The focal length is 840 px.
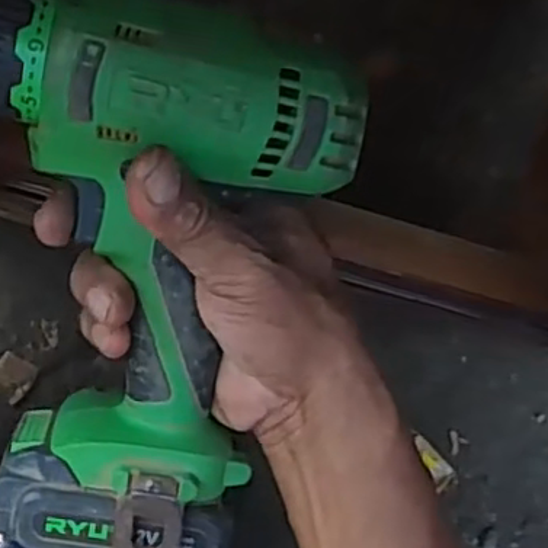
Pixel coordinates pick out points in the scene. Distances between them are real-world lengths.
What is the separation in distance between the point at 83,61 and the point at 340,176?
3.72 inches

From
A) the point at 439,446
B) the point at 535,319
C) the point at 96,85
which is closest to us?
the point at 96,85

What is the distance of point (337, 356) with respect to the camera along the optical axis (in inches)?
11.98

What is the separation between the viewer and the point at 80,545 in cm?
30.9

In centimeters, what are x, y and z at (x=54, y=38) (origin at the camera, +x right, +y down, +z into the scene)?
(-6.9, -7.4, 26.3)

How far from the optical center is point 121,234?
0.970ft

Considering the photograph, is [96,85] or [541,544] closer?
[96,85]

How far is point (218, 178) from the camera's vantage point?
29.1 cm

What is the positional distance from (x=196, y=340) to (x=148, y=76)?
0.317ft

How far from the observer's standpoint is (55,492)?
1.005ft

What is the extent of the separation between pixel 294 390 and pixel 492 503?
490mm

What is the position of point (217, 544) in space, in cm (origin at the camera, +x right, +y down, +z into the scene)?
(-2.2, 10.4, 31.5)

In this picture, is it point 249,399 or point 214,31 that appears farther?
point 249,399

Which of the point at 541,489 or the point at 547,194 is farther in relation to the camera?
the point at 541,489

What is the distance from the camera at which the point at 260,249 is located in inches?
11.26

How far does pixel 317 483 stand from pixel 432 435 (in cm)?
43.0

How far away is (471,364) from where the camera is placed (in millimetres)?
738

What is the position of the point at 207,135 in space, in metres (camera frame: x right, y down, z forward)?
(-0.022, -0.045, 0.280)

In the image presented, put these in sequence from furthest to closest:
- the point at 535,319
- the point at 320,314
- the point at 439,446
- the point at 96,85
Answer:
the point at 439,446, the point at 535,319, the point at 320,314, the point at 96,85

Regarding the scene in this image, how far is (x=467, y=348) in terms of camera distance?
2.412ft

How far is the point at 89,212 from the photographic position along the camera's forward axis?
29.7 cm

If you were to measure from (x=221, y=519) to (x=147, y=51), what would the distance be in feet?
0.578

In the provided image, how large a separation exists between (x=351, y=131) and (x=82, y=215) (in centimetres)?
9.8
